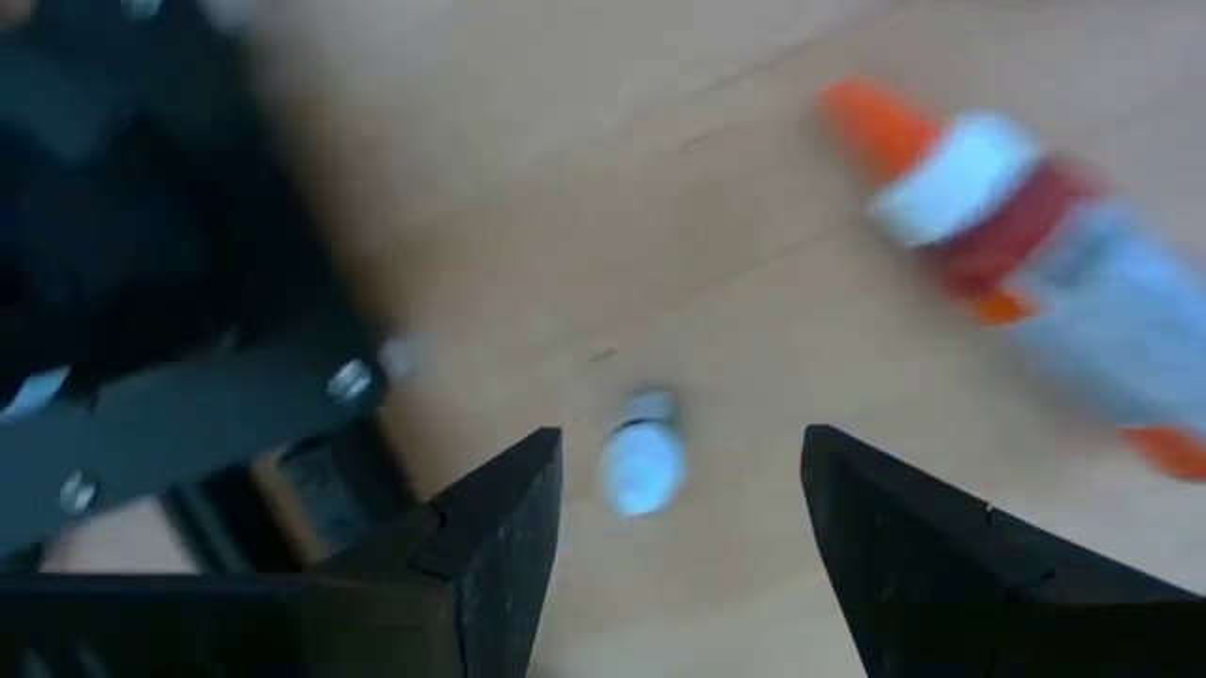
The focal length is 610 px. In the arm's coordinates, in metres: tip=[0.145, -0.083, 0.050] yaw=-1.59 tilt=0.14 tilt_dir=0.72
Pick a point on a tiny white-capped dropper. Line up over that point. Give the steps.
Tiny white-capped dropper: pixel (641, 462)
Going straight down, the gripper lands at: (667, 357)
Offset right in the image ~ -0.006 m
Offset up in the image ~ -0.018 m
Image right, in the arm's axes = (cos(yaw), sin(yaw)) = (cos(-1.59), sin(-1.59)) = (-0.019, -1.000)
Image up, in the arm's axes = (-sin(yaw), cos(yaw)) = (1.000, -0.019)
Move = offset right * image right + offset up * image up = -0.006 * (-0.019, -1.000) + (-0.018) * (1.000, -0.019) = (-0.018, 0.006) m
Target = tip + move = (0.145, -0.083) + (-0.018, 0.006) = (0.127, -0.077) m
Length of the move = sqrt((-0.018)**2 + 0.006**2) = 0.019 m
Lined up before moving (within 0.02 m)? 0.019 < 0.02, so yes
